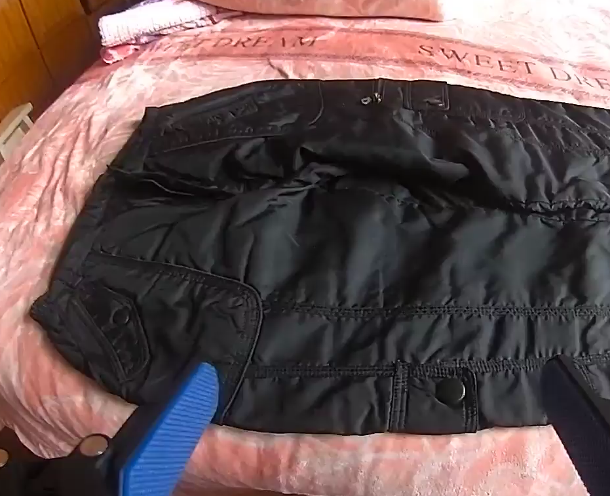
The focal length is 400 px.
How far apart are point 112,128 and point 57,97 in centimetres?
159.0

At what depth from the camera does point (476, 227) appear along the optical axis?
0.32 meters

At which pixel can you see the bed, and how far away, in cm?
[379,479], 21.2 cm

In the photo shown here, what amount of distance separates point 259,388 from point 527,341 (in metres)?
0.20

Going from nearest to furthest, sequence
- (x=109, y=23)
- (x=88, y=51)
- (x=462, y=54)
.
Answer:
(x=462, y=54) < (x=109, y=23) < (x=88, y=51)

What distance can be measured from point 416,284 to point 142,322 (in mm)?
224

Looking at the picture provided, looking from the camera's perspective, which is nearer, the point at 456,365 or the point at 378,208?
the point at 456,365

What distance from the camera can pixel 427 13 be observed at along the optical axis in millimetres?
621

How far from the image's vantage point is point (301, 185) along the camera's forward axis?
37.4cm

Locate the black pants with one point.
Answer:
(443,242)

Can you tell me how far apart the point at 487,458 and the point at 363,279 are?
162 millimetres

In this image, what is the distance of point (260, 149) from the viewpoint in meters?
0.39

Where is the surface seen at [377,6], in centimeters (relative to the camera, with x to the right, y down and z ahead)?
(11.6, -44.3, 63.6)

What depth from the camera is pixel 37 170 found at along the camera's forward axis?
0.54 m

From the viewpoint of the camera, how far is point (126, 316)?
317 mm

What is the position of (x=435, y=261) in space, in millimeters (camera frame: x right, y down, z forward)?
(104, 11, 310)

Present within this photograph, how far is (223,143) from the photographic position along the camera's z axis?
1.364 ft

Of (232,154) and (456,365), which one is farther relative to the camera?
(232,154)

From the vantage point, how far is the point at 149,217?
373mm
